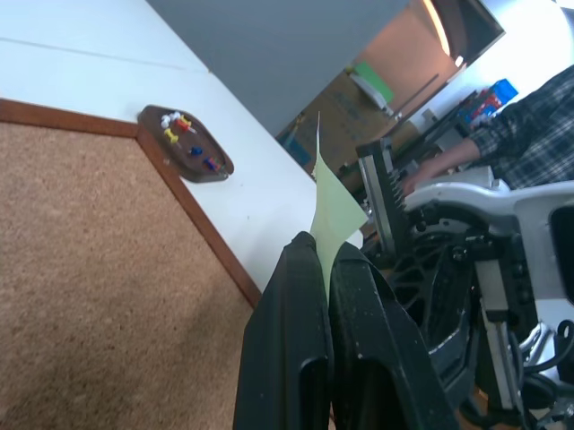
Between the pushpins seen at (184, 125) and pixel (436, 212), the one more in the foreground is pixel (436, 212).
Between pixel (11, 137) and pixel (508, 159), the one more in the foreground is pixel (11, 137).
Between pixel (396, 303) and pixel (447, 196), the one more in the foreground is pixel (396, 303).
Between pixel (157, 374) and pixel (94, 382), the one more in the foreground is pixel (94, 382).
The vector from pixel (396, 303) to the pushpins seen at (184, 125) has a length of thirty-three centimetres.
